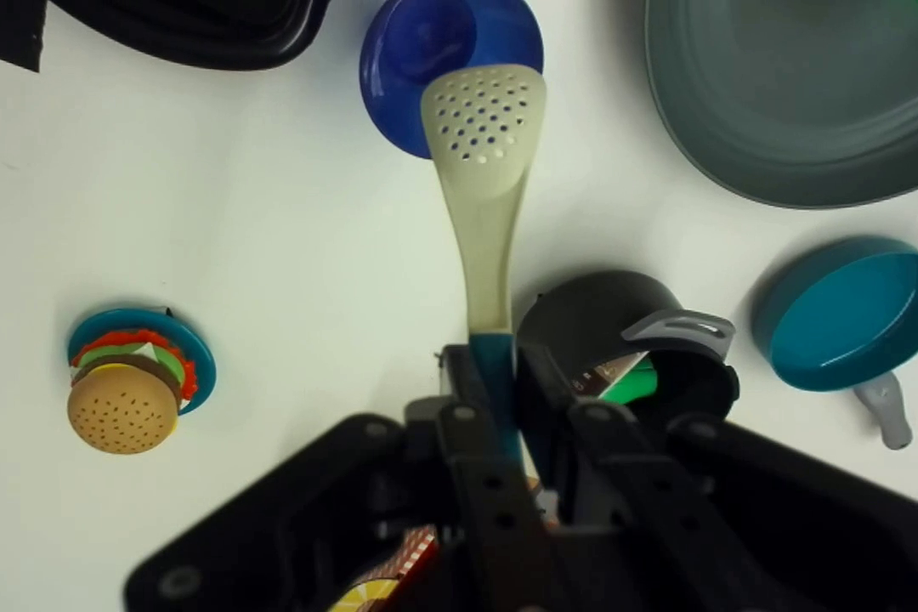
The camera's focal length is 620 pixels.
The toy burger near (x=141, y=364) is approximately 9 centimeters in width.
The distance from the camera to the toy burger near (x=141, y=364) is 40 centimeters.
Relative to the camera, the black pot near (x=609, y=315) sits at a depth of 37 centimeters.
